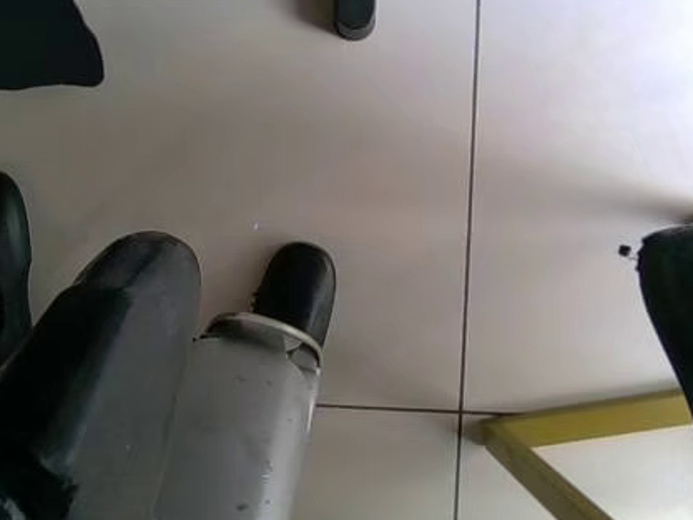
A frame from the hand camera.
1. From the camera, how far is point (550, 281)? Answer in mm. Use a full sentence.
Measured from the camera, point (550, 281) is 670 mm away.
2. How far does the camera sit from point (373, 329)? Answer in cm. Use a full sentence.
From where the picture was taken, point (373, 329) is about 67.8 cm away.
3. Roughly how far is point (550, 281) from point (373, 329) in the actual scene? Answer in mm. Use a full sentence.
The real-world distance between point (550, 281) and point (373, 329) is approximately 179 mm.
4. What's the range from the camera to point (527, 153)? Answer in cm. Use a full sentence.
Point (527, 153) appears at a camera distance of 64.9 cm.
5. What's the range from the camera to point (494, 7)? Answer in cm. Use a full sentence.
Point (494, 7) appears at a camera distance of 62.1 cm.
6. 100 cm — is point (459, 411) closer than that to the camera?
Yes
